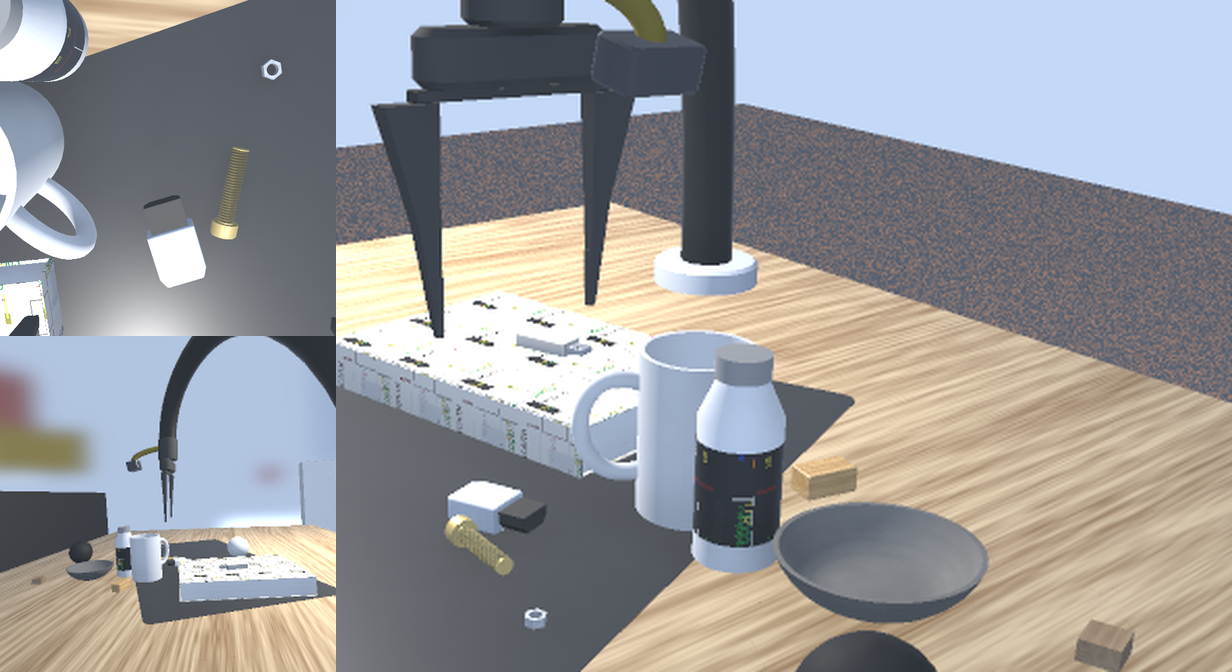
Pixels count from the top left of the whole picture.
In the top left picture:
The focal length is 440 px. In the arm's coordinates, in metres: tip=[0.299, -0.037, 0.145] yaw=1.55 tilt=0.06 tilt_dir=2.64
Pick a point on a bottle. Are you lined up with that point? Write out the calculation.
Bottle: at (5, 36)
Where the gripper would land: (167, 219)
Offset right in the image: about -0.057 m
Offset up in the image: about 0.088 m
Image right, in the arm's axes = (cos(yaw), sin(yaw)) = (cos(1.55), sin(1.55)) = (0.021, 1.000)
Image up, in the arm's axes = (-sin(yaw), cos(yaw)) = (-1.000, 0.021)
Move = offset right * image right + offset up * image up = -0.057 * (0.021, 1.000) + 0.088 * (-1.000, 0.021) = (-0.089, -0.055) m
New position = tip + move = (0.299, -0.037) + (-0.089, -0.055) = (0.210, -0.092) m
Length of the move = sqrt((-0.089)^2 + (-0.055)^2) = 0.105 m
Lined up (within 0.02 m)? 0.105 >= 0.02, so no
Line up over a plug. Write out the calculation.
Plug: at (173, 242)
Where the gripper would land: (167, 219)
Offset right in the image: about 0.003 m
Offset up in the image: about -0.013 m
Image right, in the arm's axes = (cos(yaw), sin(yaw)) = (cos(1.55), sin(1.55)) = (0.021, 1.000)
Image up, in the arm's axes = (-sin(yaw), cos(yaw)) = (-1.000, 0.021)
Move = offset right * image right + offset up * image up = 0.003 * (0.021, 1.000) + (-0.013) * (-1.000, 0.021) = (0.013, 0.003) m
New position = tip + move = (0.299, -0.037) + (0.013, 0.003) = (0.312, -0.034) m
Length of the move = sqrt(0.013^2 + 0.003^2) = 0.013 m
Lined up to begin with (within 0.02 m)? 0.013 < 0.02, so yes
